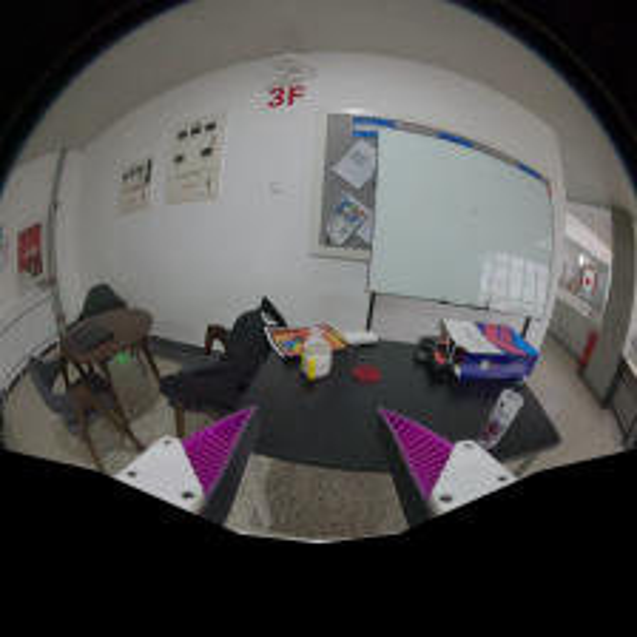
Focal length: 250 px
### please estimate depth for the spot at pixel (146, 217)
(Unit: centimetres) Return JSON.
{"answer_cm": 167}

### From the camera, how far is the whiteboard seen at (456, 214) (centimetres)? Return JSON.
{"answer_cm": 104}

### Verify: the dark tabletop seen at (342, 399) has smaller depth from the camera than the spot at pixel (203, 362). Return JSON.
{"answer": true}

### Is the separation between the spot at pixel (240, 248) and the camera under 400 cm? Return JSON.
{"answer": true}

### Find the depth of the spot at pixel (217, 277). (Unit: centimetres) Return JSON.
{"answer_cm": 180}

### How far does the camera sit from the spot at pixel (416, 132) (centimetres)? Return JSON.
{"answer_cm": 118}

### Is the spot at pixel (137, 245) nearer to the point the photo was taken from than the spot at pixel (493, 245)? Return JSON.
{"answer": false}

